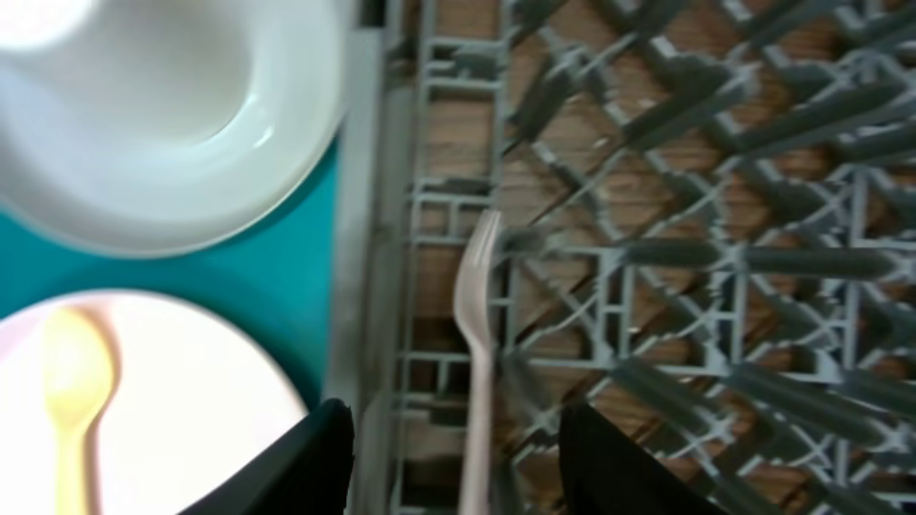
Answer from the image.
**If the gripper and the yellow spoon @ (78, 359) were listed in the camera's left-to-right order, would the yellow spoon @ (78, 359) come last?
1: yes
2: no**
2

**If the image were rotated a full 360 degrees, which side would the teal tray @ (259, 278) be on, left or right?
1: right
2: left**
2

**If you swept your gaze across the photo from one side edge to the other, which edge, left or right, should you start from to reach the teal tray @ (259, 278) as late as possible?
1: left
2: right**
2

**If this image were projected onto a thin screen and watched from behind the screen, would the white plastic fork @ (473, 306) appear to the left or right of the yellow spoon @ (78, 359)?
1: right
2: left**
2

